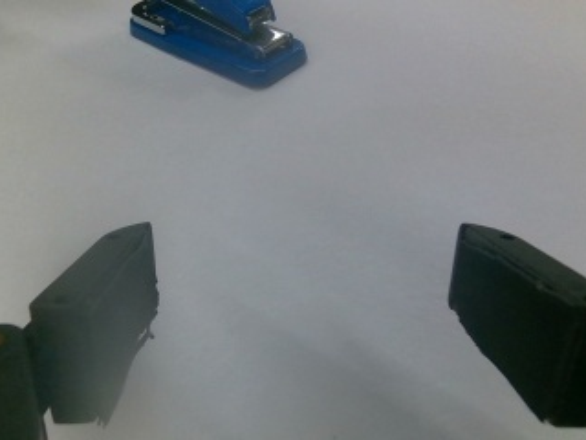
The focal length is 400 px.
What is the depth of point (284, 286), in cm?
15.1
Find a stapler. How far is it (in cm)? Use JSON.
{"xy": [220, 33], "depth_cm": 24.4}
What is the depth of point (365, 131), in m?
0.207
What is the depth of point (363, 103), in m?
0.223
